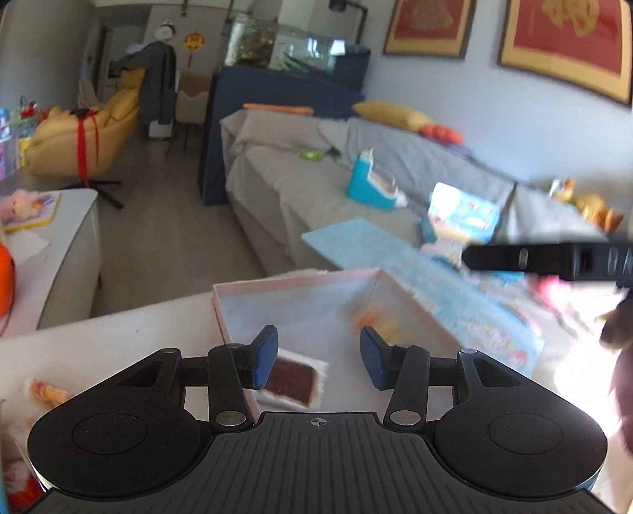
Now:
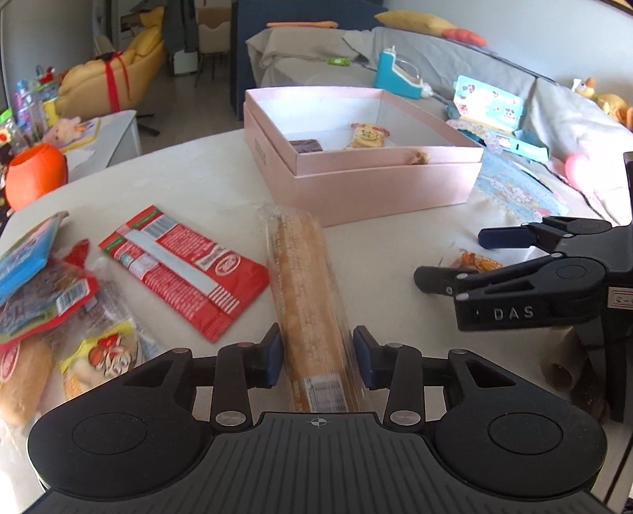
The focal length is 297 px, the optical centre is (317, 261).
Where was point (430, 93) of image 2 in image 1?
[404, 204]
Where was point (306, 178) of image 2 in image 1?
hidden
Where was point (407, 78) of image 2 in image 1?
[382, 188]
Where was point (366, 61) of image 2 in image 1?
[338, 155]
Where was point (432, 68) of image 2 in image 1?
[406, 167]
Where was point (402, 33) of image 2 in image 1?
[378, 127]
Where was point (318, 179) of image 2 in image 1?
hidden
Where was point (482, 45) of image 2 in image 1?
[459, 143]
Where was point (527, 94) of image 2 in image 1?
[504, 202]
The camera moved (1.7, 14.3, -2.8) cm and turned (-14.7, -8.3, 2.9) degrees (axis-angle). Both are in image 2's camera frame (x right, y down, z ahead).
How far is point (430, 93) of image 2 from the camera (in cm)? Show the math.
In image 1: (404, 204)
Lens distortion: too large to triangulate
Depth by eye ≈ 88.1 cm
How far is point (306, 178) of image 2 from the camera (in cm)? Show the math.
In image 1: hidden, so can't triangulate
Depth by eye ≈ 19.7 cm
